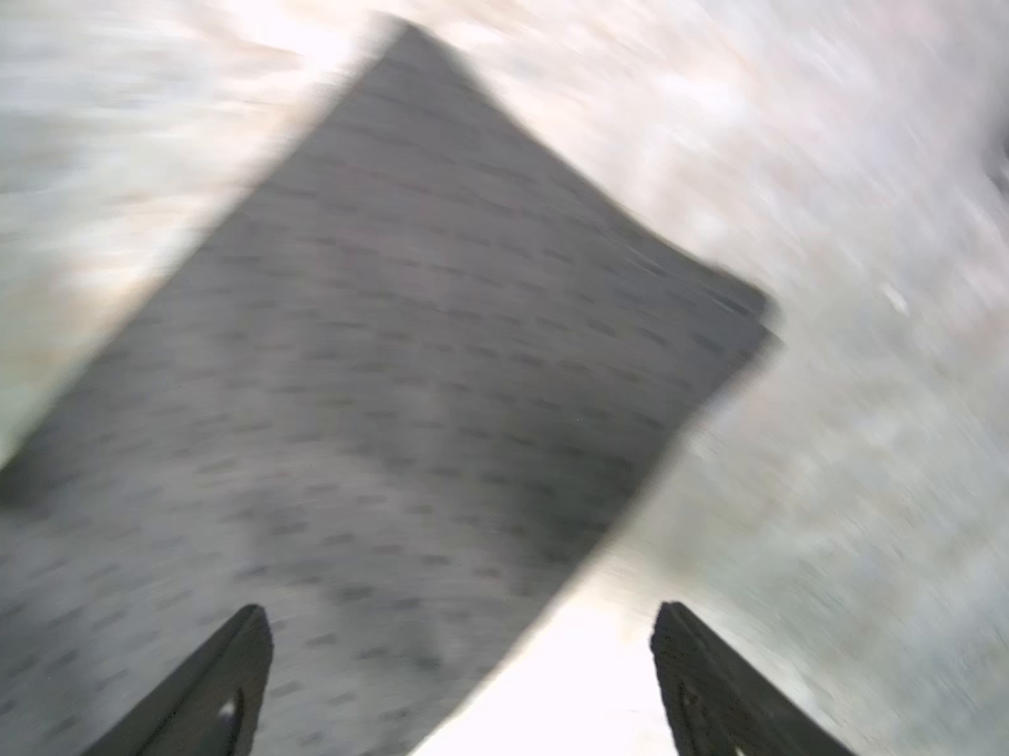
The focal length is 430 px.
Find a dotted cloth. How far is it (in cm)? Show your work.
Position in the image: (372, 422)
Edges: (108, 347), (482, 676)
Apparent size = sqrt((482 - 108)**2 + (676 - 347)**2) = 498 px
Actual size ~ 24.2 cm
Distance = focal length * actual size / apparent size = 430 * 24.2 / 498 = 20.9 cm
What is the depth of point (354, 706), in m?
0.192
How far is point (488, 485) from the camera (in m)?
0.212
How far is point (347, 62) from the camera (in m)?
0.259
